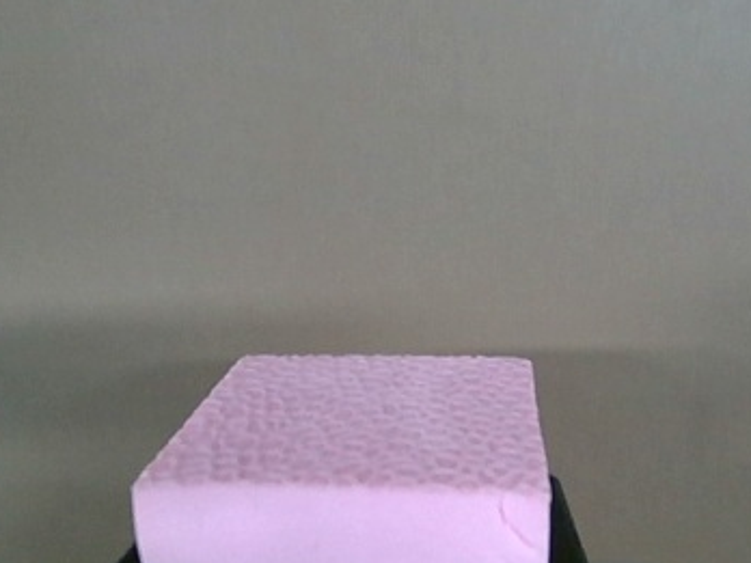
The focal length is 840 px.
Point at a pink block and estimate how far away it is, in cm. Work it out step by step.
Position in the image: (344, 514)
Edge pixels: (137, 538), (547, 538)
Apparent size = 547 - 137 = 410 px
Physical size ≈ 5.9 cm
Distance = focal length × physical size / apparent size = 840 × 5.9 / 410 = 12.1 cm
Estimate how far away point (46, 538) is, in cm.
24.0
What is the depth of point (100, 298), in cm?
23.4
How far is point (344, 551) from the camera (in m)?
0.12
